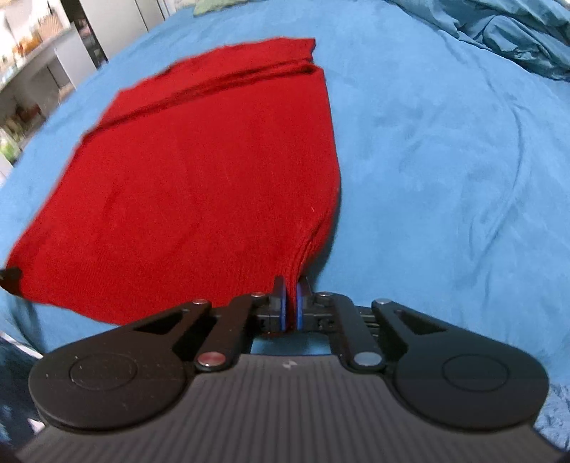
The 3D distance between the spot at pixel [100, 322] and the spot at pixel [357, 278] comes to 216 mm.
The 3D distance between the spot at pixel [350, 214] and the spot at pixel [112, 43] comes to 1739 mm.
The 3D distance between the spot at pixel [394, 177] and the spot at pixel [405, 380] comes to 211 mm.
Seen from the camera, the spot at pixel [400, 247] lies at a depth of 198 mm.
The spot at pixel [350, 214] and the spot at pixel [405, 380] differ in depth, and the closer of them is the spot at pixel [405, 380].
